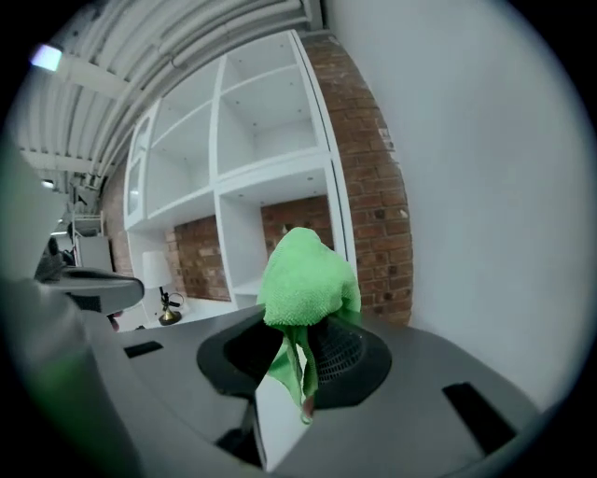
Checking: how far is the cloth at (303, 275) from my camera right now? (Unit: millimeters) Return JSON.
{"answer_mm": 82}
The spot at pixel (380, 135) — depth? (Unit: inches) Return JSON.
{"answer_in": 19.3}
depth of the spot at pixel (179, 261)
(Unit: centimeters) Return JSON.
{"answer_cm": 77.4}
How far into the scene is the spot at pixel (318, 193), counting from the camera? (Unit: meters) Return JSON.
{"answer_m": 0.457}
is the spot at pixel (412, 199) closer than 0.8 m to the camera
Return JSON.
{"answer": true}
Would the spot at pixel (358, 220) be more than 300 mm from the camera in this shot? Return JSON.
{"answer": true}
